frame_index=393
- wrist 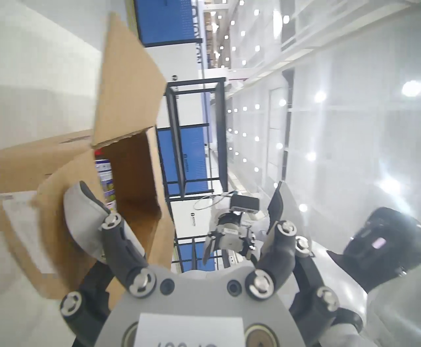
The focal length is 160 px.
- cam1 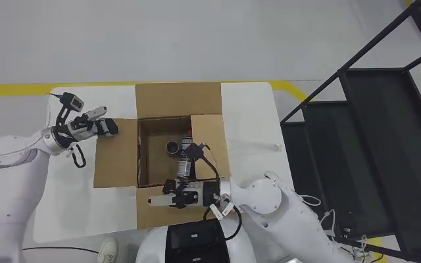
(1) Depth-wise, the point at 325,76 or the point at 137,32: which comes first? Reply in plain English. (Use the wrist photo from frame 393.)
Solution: Measured from the camera, the closer of the point at 325,76 and the point at 137,32 is the point at 137,32.
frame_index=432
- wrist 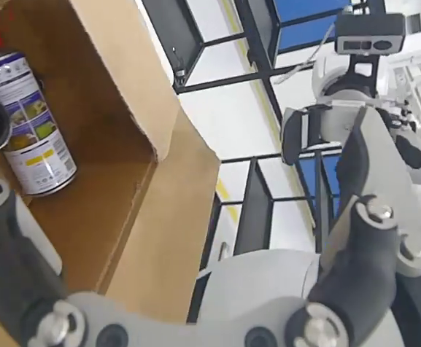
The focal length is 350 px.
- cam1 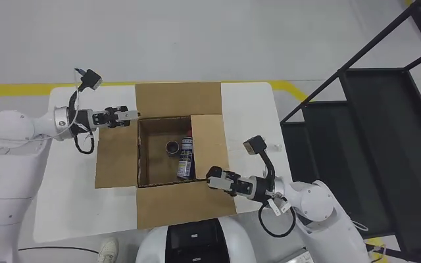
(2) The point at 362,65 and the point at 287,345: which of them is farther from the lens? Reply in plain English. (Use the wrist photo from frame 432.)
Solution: Depth comparison of the point at 362,65 and the point at 287,345: the farther is the point at 362,65.
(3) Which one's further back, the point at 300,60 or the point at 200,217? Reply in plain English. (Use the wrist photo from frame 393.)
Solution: Of the point at 300,60 and the point at 200,217, the more remote from the camera is the point at 300,60.
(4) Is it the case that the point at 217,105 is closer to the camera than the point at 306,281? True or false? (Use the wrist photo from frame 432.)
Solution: false
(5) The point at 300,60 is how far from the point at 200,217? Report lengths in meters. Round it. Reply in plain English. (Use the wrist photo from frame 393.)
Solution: Taking depth into account, the point at 200,217 and the point at 300,60 are 5.3 metres apart.
